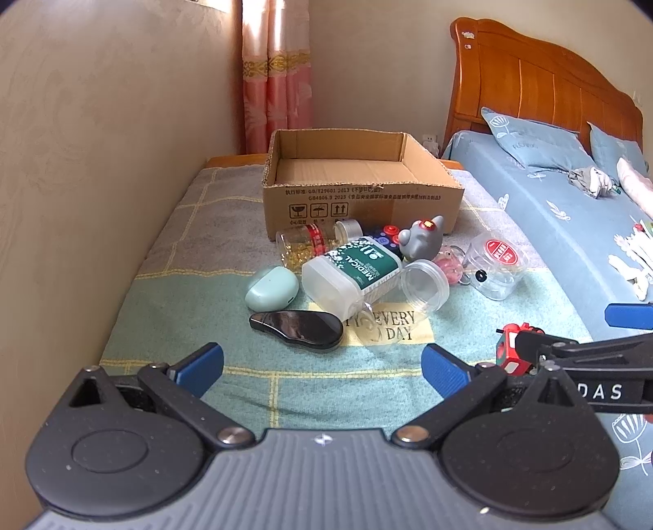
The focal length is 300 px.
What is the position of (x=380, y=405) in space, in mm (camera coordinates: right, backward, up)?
(46, -226, -106)

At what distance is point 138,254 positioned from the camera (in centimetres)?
33.9

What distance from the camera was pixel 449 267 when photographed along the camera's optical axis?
316mm

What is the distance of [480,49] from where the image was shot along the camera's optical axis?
1.016 meters

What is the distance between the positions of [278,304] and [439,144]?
1581mm

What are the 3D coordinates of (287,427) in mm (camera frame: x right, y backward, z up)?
(-27, -209, -116)

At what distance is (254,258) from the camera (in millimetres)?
356

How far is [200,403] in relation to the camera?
72 mm

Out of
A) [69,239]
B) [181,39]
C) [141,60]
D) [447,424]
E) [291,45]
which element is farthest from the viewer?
[291,45]

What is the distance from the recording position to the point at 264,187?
32.3 centimetres

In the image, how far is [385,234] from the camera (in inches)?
13.90

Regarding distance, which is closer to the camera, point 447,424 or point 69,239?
point 447,424

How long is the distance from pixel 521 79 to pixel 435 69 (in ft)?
1.544

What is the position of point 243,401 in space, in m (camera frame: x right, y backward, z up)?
(-0.064, -0.225, -0.103)

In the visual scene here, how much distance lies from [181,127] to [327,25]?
1142 mm

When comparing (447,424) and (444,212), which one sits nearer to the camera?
(447,424)

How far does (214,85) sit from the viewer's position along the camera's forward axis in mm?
572

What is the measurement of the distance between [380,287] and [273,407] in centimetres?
14.8

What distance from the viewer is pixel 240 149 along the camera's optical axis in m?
0.863

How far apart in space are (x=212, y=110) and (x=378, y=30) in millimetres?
1074

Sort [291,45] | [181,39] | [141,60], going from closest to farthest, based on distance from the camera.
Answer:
[141,60], [181,39], [291,45]

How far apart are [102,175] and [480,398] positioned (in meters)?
0.359

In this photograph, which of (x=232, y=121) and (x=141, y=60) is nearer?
(x=141, y=60)
